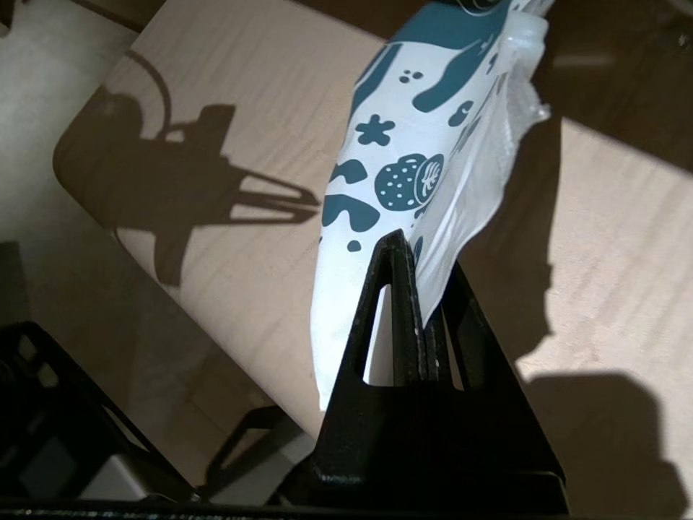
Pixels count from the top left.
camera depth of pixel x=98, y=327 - 1421 mm.
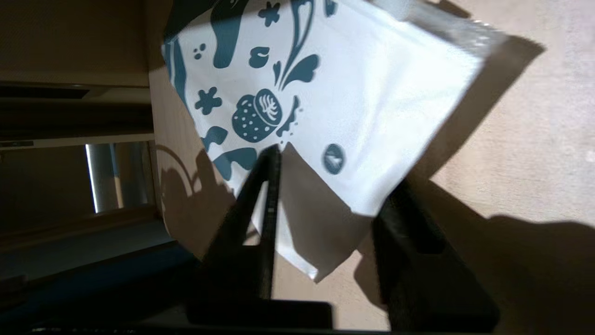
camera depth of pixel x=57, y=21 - 291 mm.
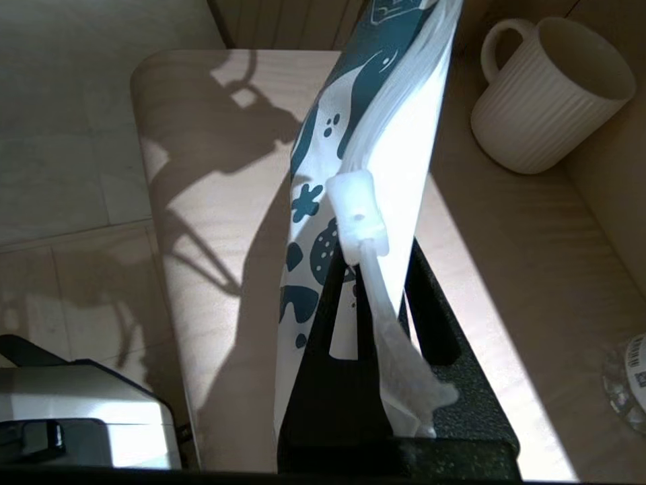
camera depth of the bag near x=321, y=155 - 154 mm.
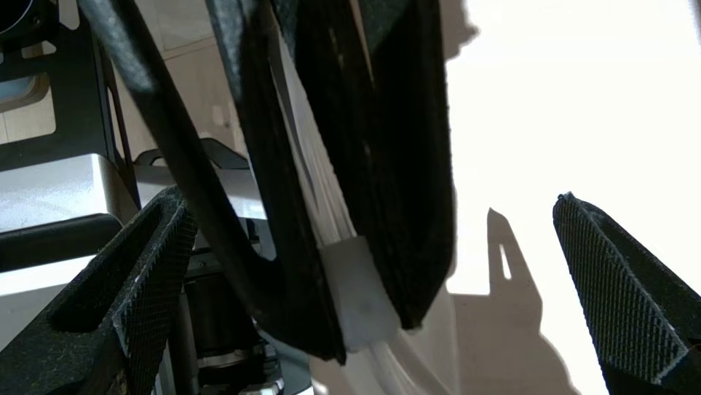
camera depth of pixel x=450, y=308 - 215 mm.
